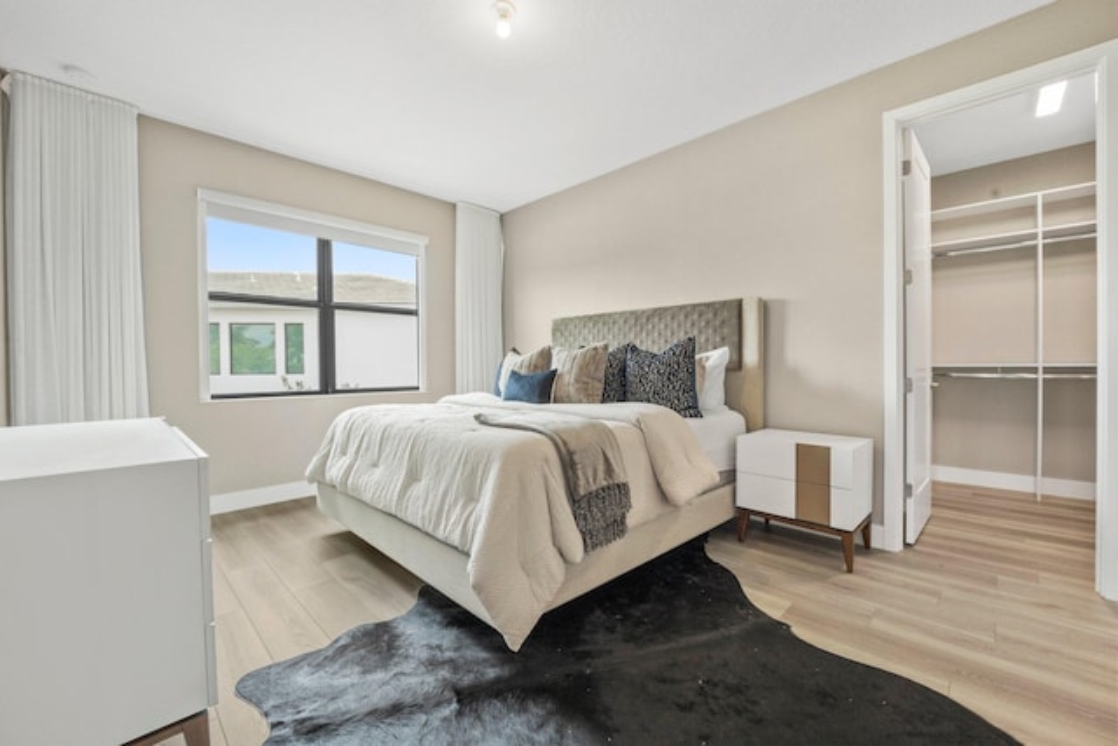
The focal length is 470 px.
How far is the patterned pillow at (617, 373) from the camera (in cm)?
303.3
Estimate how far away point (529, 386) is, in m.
3.11
